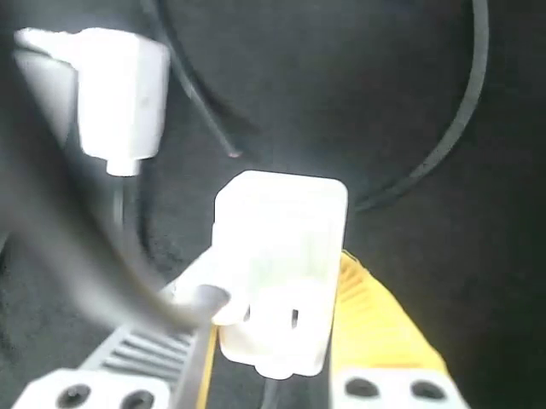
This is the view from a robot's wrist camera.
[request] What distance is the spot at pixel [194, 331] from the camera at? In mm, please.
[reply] Approx. 91 millimetres
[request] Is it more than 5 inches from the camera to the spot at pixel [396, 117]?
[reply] Yes
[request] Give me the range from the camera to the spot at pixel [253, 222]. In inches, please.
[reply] Approx. 3.9 inches
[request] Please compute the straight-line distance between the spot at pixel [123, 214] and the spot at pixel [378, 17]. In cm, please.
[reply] Approx. 14.7 centimetres
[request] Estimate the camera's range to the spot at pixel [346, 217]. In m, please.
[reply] Approx. 0.182 metres
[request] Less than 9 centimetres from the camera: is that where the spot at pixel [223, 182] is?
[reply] No
